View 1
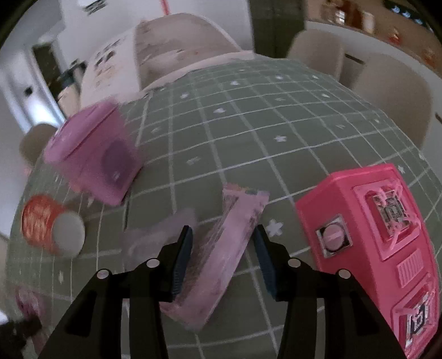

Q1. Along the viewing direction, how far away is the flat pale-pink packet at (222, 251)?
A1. 0.110 meters

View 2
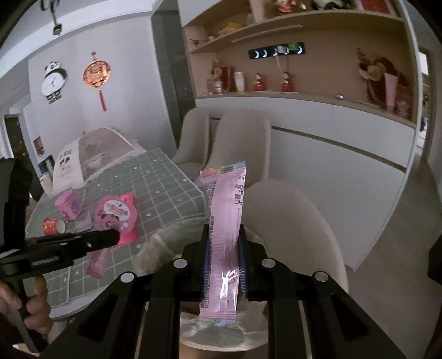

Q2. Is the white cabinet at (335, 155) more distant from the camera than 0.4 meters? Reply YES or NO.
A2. YES

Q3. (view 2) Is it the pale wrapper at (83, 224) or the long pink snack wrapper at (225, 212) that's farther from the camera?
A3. the pale wrapper

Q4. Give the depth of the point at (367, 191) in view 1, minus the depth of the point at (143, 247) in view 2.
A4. -0.171 meters

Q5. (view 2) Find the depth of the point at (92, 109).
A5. 1.579 meters

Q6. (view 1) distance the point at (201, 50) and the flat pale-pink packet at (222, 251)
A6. 0.564 meters

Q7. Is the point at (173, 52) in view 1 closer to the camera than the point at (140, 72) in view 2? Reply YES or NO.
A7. YES

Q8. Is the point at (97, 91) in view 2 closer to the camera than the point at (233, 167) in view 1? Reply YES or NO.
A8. NO

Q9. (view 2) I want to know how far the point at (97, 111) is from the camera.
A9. 1.622 meters

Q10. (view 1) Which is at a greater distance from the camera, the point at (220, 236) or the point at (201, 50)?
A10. the point at (201, 50)

